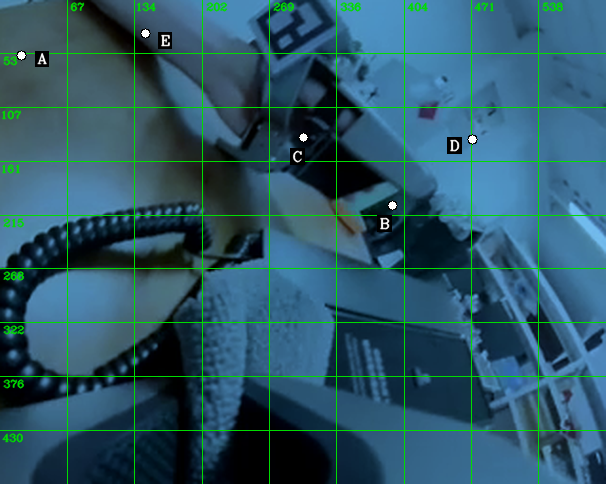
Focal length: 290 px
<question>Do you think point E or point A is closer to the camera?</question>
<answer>Looks like point A.</answer>
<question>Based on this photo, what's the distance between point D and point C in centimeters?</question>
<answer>It's about 306.9 cm.</answer>
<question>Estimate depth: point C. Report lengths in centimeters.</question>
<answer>Approximately 23.2 cm.</answer>
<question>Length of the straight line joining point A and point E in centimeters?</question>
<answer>About 13.3 cm.</answer>
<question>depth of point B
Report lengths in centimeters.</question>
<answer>Estimated at 262.3 cm.</answer>
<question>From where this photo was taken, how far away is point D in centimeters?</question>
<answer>Roughly 265.6 cm.</answer>
